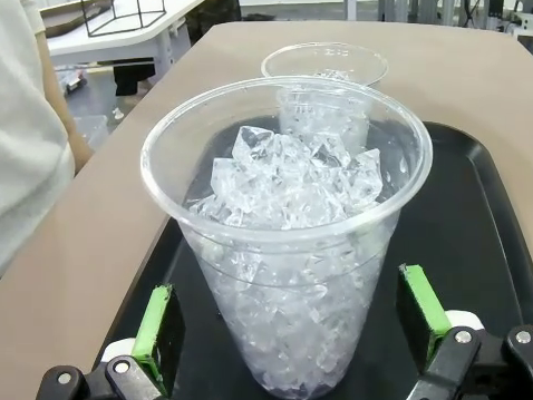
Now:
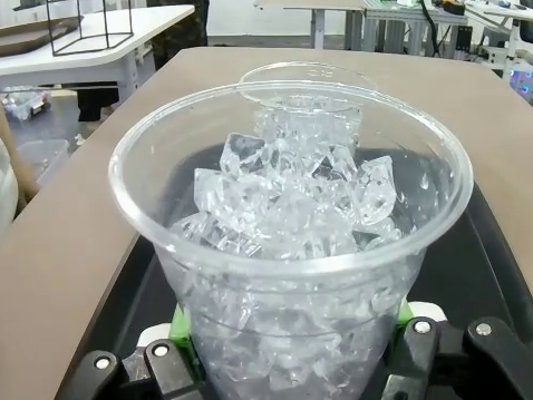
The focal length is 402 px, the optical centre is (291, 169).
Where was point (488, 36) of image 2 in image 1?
[522, 1]
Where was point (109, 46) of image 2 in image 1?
[143, 25]
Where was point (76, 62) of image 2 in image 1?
[111, 43]
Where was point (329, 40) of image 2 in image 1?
[363, 6]
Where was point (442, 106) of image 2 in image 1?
[464, 77]
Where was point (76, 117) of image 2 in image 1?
[113, 92]
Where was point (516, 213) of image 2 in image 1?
[528, 182]
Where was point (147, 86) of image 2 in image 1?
[181, 63]
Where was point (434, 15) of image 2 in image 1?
out of view
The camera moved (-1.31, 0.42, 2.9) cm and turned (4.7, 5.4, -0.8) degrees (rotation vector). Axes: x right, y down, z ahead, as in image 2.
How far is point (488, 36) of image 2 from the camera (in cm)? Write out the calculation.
Same point in image 1: (522, 1)
Lens distortion: too large to triangulate
Depth ≈ 304.8 cm
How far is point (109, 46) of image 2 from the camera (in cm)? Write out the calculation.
Same point in image 1: (143, 25)
Lens distortion: too large to triangulate
Depth ≈ 70.8 cm
